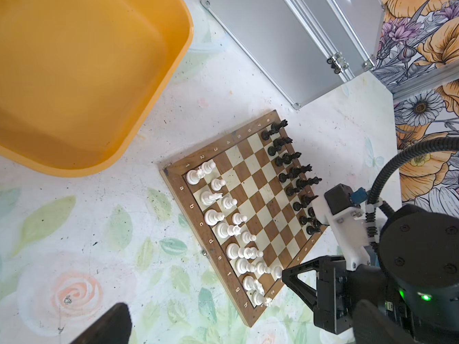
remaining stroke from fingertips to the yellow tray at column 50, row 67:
21.1 centimetres
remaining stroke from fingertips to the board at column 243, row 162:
27.6 centimetres
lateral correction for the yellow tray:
20.2 centimetres to the left
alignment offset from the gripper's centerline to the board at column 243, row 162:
0.3 centimetres to the right, 4.4 centimetres down
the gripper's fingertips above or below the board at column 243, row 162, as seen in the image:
below
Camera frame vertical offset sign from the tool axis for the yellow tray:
up
